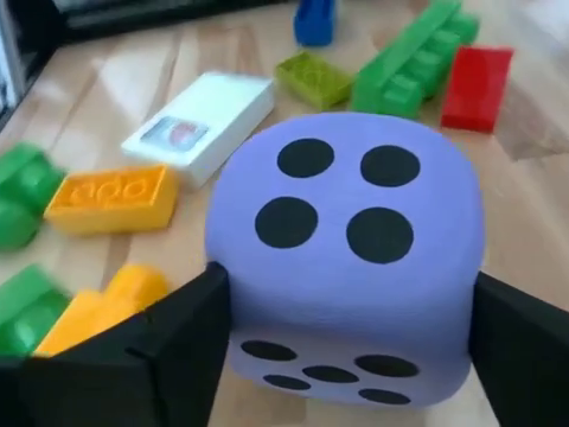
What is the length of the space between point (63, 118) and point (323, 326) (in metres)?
0.331

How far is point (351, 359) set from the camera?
0.099 meters

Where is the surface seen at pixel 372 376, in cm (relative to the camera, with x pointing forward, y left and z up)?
(10.6, -2.5, -4.5)

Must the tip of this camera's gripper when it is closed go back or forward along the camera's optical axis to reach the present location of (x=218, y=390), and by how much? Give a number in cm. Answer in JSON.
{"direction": "forward", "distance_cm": 5.3}

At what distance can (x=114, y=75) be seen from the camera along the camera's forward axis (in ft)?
1.220

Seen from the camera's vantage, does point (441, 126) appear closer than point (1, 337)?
No

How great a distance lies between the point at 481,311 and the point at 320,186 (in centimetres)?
4.9

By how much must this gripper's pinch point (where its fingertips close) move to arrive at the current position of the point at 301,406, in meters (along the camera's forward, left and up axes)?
(0.042, 0.011, -0.056)

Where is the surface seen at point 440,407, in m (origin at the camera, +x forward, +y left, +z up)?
(0.140, -0.058, -0.072)

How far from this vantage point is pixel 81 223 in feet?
0.732

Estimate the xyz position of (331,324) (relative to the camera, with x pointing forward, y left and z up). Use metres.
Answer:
(0.088, -0.011, -0.025)

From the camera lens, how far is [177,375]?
0.070 meters

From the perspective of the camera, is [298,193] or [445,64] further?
[445,64]

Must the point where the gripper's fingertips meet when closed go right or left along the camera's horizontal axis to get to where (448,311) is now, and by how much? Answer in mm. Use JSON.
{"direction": "right", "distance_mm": 19}

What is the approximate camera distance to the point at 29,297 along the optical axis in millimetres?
171

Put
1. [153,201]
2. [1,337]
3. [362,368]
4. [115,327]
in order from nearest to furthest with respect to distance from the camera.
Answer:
[115,327] < [362,368] < [1,337] < [153,201]

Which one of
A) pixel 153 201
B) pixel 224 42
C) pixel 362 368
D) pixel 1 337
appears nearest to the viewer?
pixel 362 368

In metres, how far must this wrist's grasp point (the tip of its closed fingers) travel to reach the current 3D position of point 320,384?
0.039

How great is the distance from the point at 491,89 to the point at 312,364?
0.201 metres

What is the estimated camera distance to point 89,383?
0.156 ft

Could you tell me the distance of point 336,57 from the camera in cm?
32.1

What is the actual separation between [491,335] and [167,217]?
181mm

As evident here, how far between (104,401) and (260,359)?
0.223ft

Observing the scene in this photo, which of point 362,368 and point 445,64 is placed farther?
point 445,64

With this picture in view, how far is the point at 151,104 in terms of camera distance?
12.75 inches

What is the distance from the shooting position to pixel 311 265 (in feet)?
0.300

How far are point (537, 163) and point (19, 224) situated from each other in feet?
0.974
